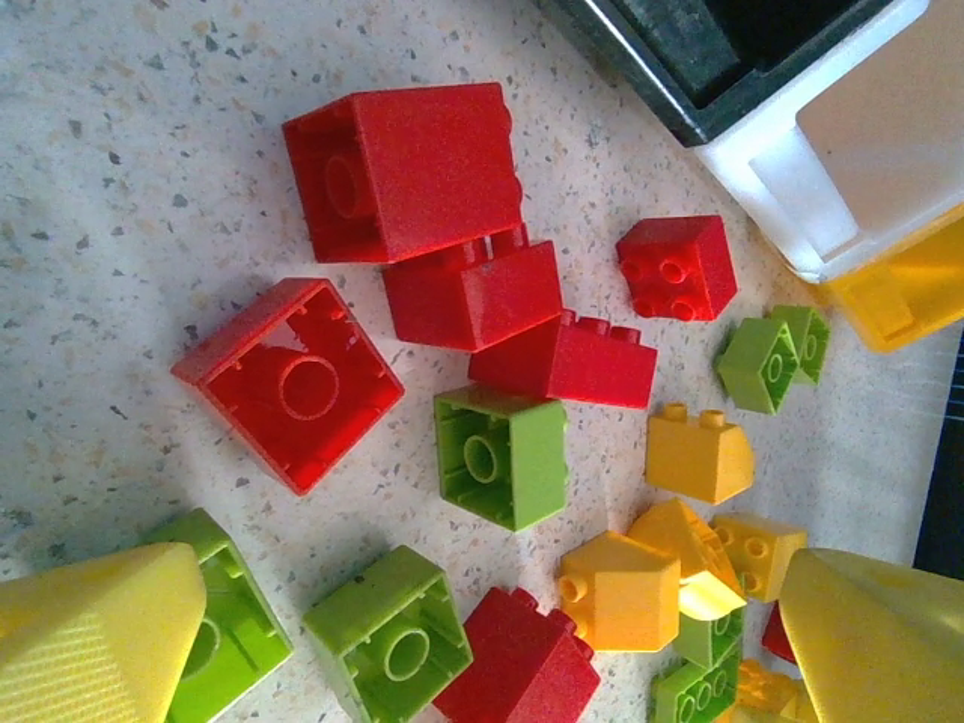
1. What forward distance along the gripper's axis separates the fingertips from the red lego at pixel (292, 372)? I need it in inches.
1.4 in or so.
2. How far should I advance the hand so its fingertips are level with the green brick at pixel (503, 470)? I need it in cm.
Something like 5.6 cm.
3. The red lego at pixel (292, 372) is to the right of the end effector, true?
nope
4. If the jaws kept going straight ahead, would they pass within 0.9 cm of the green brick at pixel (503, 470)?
nope
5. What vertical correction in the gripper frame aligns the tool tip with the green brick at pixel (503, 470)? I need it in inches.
Move the gripper 0.9 in down.
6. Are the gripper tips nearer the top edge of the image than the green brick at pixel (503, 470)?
Nope.
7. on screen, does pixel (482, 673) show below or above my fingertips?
In the picture, pixel (482, 673) is below the fingertips.
